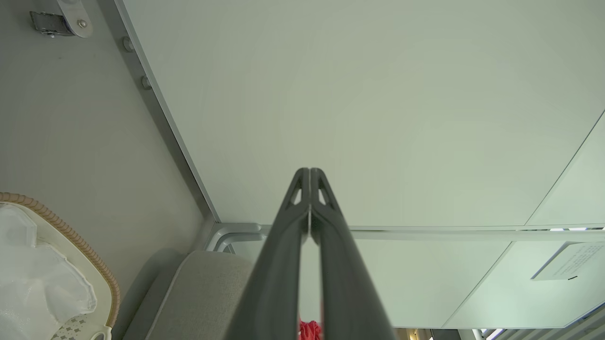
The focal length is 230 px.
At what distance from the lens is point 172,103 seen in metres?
0.608

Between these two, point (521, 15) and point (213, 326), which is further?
point (213, 326)

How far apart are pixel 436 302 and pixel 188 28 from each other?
1.445 metres

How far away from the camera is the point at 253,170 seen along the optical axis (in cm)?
72.0

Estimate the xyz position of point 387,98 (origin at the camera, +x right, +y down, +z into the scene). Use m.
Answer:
(0.204, -0.153, 0.552)

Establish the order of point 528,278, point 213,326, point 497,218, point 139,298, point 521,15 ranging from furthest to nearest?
point 528,278
point 497,218
point 139,298
point 213,326
point 521,15

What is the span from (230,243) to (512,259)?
107.2cm

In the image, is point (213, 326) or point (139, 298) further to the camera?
point (139, 298)

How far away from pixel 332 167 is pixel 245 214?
0.385 metres

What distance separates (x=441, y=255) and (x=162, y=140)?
1.086 metres

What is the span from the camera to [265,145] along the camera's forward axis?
66.3cm

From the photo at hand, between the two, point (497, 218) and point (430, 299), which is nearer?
point (497, 218)

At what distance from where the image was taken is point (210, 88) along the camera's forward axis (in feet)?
1.887

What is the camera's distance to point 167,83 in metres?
0.578

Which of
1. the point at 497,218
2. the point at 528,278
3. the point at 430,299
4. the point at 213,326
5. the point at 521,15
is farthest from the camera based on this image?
the point at 430,299

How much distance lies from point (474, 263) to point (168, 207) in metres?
1.130

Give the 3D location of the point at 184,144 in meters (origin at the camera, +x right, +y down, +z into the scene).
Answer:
(-0.354, -0.054, 0.685)

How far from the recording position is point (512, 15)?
16.57 inches

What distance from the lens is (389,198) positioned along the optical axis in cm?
74.3

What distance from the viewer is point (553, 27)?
421 millimetres

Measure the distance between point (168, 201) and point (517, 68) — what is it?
0.976 m

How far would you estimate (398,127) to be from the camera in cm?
59.4

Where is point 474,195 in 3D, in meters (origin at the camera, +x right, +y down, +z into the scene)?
(0.528, 0.101, 0.695)
